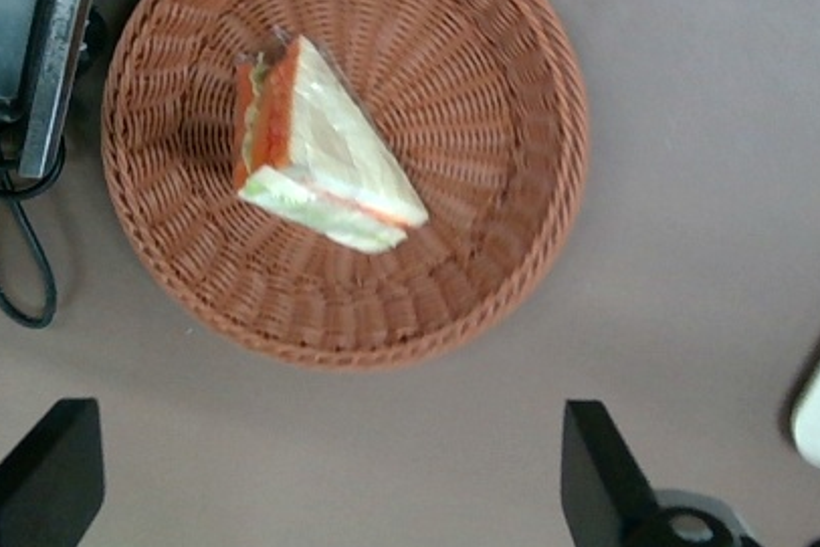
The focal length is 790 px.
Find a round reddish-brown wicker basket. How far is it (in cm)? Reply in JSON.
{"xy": [453, 49], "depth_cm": 49.3}
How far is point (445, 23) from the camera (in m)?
0.491
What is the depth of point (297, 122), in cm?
41.0
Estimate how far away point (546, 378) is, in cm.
57.0
